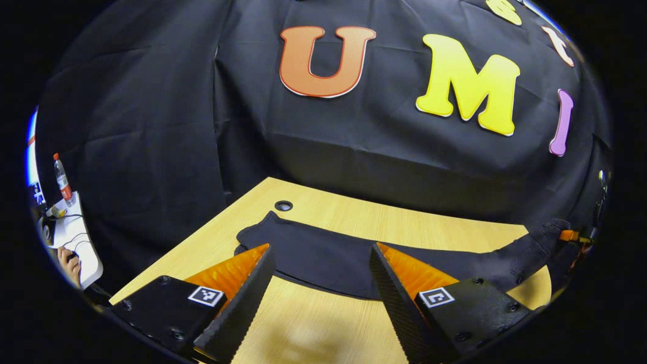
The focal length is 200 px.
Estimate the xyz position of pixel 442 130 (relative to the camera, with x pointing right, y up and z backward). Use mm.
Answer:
(341, 161, -470)

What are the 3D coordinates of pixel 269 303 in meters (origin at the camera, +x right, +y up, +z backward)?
(-0.095, -0.244, -0.274)

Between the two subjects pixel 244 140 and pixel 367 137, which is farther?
pixel 244 140

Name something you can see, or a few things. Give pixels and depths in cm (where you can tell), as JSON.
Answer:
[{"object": "white desk", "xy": [73, 241]}, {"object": "lifted waist", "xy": [535, 247]}, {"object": "bottle", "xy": [63, 179]}, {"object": "wooden table", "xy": [365, 216], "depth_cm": 55.9}]

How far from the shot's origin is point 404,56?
0.42 metres

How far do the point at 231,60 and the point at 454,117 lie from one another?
2.532 ft

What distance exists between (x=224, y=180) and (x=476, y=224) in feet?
3.31

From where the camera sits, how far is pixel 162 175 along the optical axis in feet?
1.81

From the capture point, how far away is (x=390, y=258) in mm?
120

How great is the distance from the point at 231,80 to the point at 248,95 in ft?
0.34

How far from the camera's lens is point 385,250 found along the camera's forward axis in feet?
0.43

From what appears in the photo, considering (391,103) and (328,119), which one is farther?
(328,119)

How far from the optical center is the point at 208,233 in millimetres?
416

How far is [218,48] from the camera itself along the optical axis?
49.7cm

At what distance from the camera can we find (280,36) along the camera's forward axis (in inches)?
19.35

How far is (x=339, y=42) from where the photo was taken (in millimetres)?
457

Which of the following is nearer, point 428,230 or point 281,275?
point 281,275

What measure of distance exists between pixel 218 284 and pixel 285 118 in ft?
1.98
